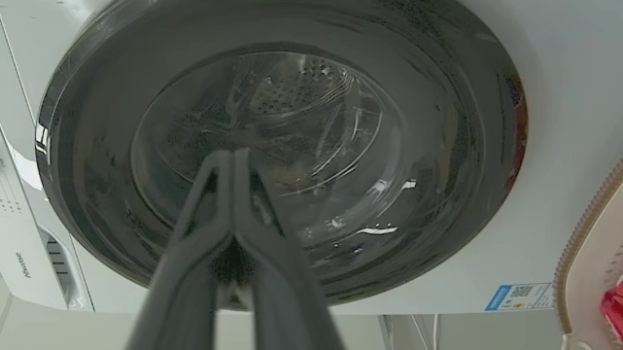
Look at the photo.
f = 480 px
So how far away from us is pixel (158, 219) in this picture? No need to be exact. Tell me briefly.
That's 0.56 m.
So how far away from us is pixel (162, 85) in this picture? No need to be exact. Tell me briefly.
That's 0.42 m.
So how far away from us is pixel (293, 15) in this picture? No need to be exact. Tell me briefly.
That's 0.38 m.
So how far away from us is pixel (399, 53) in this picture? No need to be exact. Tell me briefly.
That's 0.42 m.
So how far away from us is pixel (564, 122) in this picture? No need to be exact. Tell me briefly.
That's 0.54 m.
